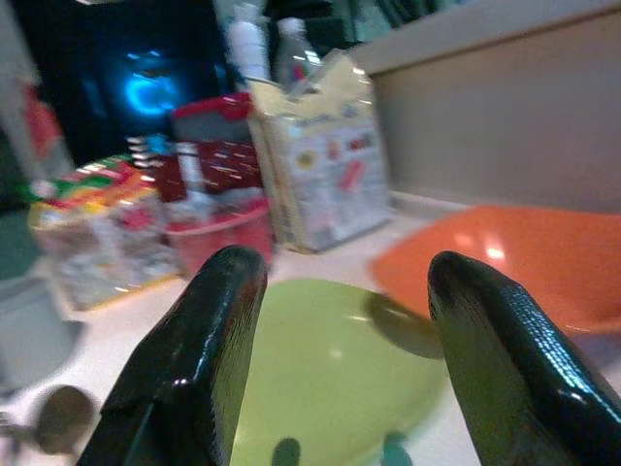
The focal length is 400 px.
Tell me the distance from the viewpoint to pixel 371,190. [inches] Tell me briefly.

Relative to the camera, pixel 371,190 sits at a depth of 20.3 inches.

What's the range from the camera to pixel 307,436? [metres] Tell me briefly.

The z-distance from the camera to pixel 307,436 is 0.224 metres.

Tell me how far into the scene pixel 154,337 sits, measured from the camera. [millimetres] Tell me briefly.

Measured from the camera, pixel 154,337 is 65 millimetres away.

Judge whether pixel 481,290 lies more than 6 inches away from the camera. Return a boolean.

False

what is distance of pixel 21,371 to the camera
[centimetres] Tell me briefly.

Looking through the camera, pixel 21,371 is about 33.2 centimetres away.

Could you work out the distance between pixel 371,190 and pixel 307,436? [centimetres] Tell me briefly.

Measured point to point, pixel 371,190 and pixel 307,436 are 34.6 centimetres apart.

